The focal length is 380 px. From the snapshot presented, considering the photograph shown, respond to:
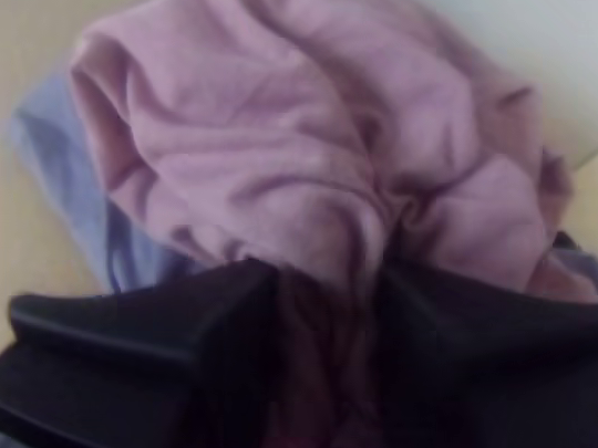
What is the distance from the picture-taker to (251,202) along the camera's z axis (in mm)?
99

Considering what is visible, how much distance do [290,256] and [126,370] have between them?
0.057 meters

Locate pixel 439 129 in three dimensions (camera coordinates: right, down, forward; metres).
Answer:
(0.039, -0.026, 0.100)

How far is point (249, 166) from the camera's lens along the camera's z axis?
0.100 metres

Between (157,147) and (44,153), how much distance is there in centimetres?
9.1

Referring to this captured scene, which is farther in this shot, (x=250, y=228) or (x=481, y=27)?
(x=481, y=27)

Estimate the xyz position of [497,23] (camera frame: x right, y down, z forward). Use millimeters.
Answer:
(239, -235, 365)

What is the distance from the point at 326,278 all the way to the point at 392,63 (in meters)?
0.066

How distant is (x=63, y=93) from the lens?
16.1cm

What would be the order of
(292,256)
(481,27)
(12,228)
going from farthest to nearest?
(481,27), (12,228), (292,256)

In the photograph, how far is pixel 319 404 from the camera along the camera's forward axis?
97 millimetres

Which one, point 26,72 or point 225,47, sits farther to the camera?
point 26,72

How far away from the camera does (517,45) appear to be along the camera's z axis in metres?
0.381

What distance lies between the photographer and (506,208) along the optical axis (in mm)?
96

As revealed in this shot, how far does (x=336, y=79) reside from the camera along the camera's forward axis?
0.108 m

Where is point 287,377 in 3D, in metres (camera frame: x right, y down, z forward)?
(-0.004, 0.042, 0.097)

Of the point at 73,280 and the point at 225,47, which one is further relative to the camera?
the point at 73,280

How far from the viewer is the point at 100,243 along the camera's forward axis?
0.472 ft

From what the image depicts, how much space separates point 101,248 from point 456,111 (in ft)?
0.467

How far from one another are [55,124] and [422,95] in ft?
0.544

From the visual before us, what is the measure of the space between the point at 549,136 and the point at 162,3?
1.943 ft

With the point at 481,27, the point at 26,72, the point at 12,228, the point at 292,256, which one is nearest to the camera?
the point at 292,256

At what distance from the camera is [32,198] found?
0.534 feet
